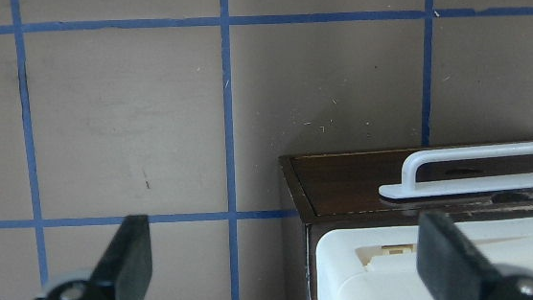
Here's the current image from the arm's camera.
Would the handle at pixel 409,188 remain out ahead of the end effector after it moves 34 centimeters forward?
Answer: no
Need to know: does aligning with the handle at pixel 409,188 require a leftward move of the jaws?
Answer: no
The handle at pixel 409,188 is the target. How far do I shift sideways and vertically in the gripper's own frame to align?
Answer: 11.6 centimeters right, then 7.0 centimeters down
